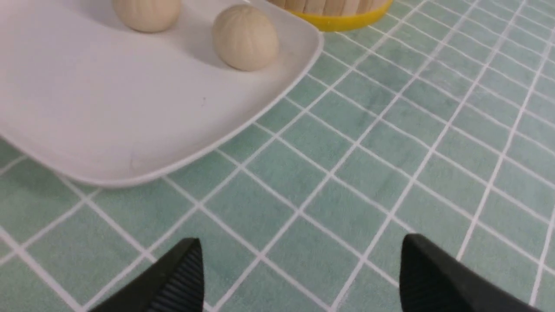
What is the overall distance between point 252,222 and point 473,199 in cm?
16.4

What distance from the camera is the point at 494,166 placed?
1.031ft

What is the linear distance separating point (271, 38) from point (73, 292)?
0.219 meters

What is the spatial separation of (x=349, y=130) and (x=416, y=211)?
8.1cm

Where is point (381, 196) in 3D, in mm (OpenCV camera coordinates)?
(67, 23, 274)

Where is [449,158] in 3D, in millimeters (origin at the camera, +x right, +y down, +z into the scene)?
(129, -4, 311)

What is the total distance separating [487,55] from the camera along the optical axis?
1.390ft

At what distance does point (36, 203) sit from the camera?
8.79 inches

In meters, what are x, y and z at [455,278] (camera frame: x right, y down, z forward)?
(0.038, 0.026, 0.088)

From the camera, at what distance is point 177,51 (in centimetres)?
32.3

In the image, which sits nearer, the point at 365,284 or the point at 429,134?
the point at 365,284

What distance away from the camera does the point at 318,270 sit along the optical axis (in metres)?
0.230

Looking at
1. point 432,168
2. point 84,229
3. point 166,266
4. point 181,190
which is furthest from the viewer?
point 432,168

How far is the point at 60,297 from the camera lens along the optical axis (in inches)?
7.65

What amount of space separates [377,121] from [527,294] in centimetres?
15.9

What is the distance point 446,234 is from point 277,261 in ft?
0.386

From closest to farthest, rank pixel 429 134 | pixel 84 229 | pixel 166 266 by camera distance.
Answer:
1. pixel 166 266
2. pixel 84 229
3. pixel 429 134

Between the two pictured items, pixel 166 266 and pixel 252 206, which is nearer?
pixel 166 266

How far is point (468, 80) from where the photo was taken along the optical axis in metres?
0.387

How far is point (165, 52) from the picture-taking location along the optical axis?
0.320 m

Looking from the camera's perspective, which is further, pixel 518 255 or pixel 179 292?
pixel 518 255

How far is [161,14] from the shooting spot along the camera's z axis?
31.5 centimetres

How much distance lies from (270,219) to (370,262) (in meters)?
0.067
